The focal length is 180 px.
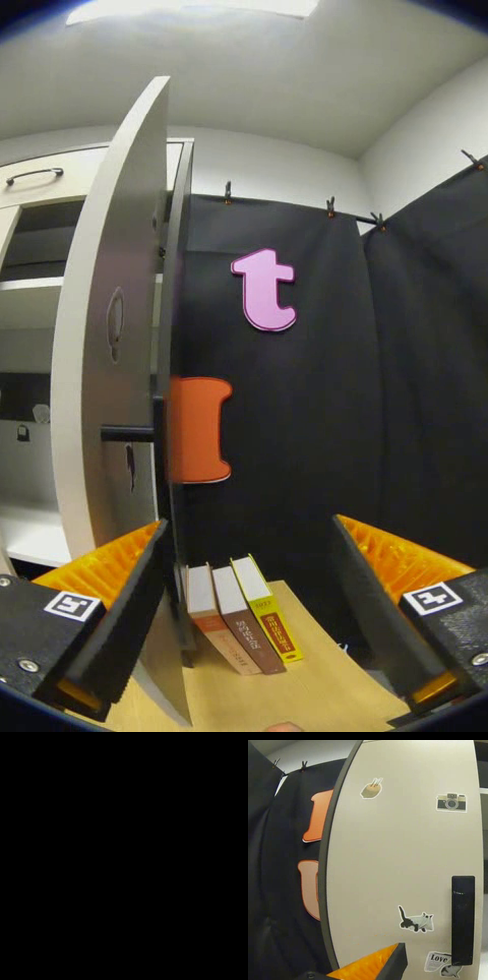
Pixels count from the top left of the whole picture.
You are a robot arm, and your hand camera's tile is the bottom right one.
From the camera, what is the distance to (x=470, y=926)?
0.175 meters

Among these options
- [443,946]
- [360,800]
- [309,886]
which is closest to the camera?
[443,946]

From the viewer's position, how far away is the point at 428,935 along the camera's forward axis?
8.94 inches

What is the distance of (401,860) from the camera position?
25.6 cm

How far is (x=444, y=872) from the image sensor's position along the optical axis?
0.229m

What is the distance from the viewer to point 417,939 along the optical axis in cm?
23.3

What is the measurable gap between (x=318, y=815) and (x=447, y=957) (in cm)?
90.4

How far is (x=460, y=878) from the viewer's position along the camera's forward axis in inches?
7.37

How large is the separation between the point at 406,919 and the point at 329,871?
0.511 feet

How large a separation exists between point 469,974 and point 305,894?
82.9cm

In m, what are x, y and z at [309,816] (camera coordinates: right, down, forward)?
(-0.352, -0.261, 0.927)

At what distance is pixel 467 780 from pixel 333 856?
272 mm

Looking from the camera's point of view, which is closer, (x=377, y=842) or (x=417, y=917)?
(x=417, y=917)

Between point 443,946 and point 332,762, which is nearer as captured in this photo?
point 443,946

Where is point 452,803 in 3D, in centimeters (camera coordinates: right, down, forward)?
(12.5, -10.4, 23.8)

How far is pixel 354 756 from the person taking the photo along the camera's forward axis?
0.337 metres

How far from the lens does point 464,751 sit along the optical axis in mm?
246
